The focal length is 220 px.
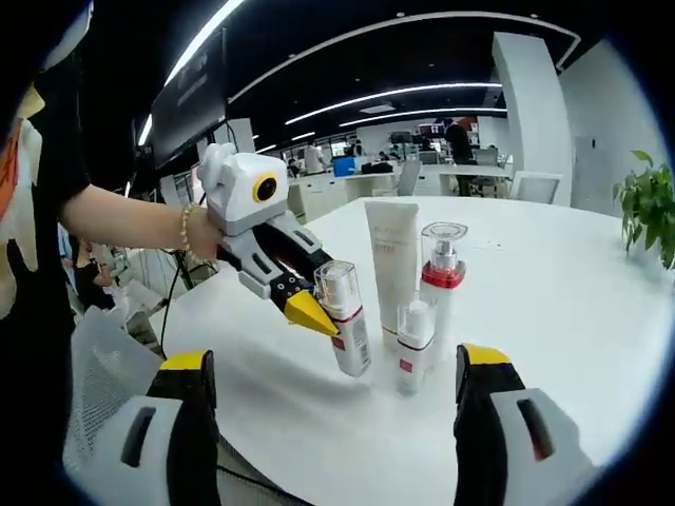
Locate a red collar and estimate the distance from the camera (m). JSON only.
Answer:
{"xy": [442, 278], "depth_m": 0.178}

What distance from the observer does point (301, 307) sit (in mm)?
174

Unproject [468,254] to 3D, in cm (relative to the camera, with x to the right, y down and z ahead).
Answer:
(31.0, 0.2, 44.9)

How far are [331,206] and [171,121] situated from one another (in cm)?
246.7

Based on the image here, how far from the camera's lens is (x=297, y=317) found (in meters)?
0.178

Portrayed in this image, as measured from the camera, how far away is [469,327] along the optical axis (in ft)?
0.873

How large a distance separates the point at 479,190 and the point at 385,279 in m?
3.743

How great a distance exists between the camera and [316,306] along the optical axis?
18.0 cm

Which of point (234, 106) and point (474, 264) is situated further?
point (234, 106)

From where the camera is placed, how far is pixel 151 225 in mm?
218

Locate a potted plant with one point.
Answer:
(650, 206)

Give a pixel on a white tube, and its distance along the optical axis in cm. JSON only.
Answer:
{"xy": [391, 257], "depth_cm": 22.0}

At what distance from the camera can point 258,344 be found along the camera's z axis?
0.322 m

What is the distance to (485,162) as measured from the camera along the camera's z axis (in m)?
2.918

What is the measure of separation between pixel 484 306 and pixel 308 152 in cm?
508.3

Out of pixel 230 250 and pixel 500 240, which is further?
pixel 500 240

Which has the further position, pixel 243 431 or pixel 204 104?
pixel 204 104

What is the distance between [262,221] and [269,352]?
20.2cm

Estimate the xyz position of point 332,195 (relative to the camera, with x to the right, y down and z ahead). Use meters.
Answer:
(-0.022, -0.769, 2.887)

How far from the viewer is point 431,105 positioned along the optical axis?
14.650ft
